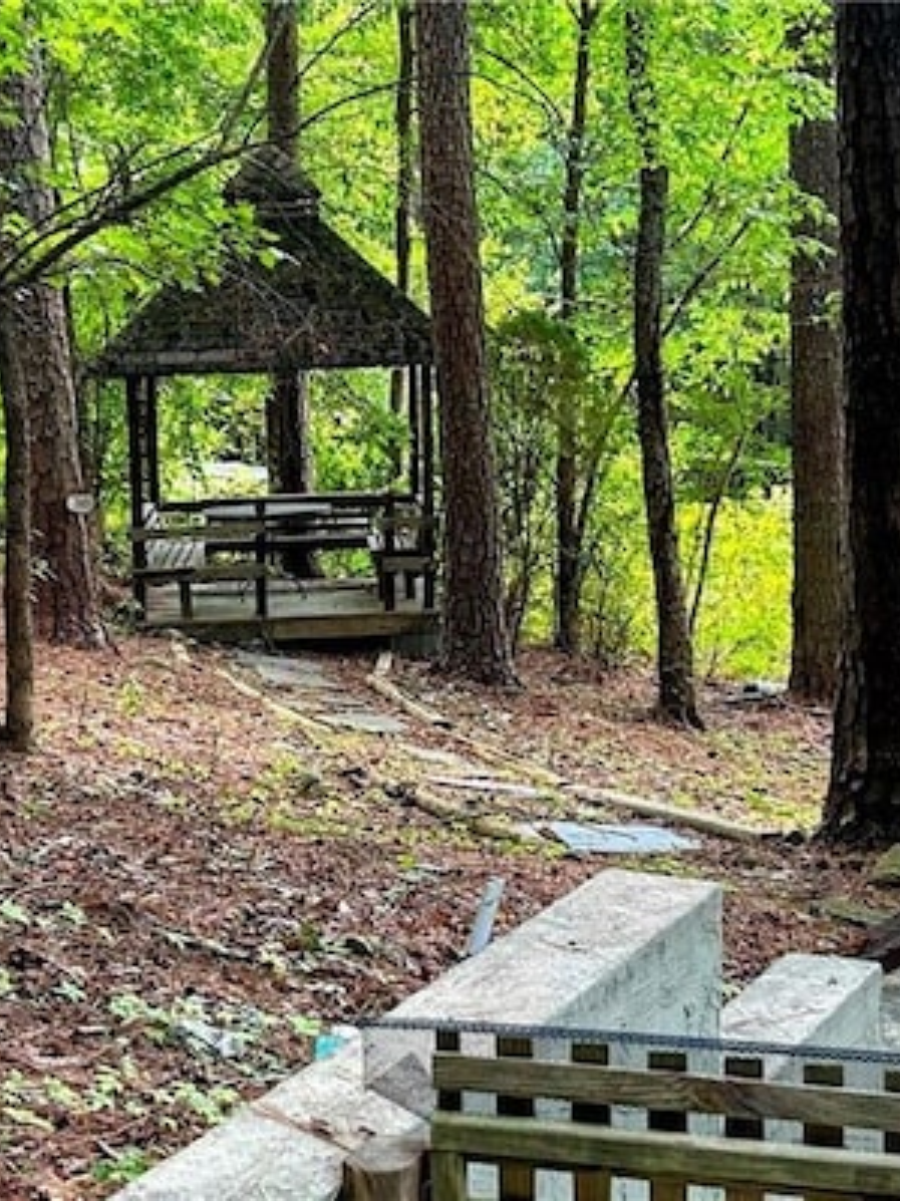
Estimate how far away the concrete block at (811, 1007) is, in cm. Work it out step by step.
Opposite edges: (722, 1010), (880, 1019)
Real span: about 38.8 cm
Span in the image = sqrt((880 - 722)^2 + (1019 - 1010)^2) = 158 px
Focal length: about 1620 px
Distance = focal length * real span / span in the image = 1620 * 38.8 / 158 = 397.8 cm
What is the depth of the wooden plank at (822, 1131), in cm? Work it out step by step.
Opposite edges: (822, 1064), (823, 1146)
Real span: about 13.1 cm
Span in the image = sqrt((823 - 822)^2 + (1146 - 1064)^2) = 82 px
Distance = focal length * real span / span in the image = 1620 * 13.1 / 82 = 258.8 cm
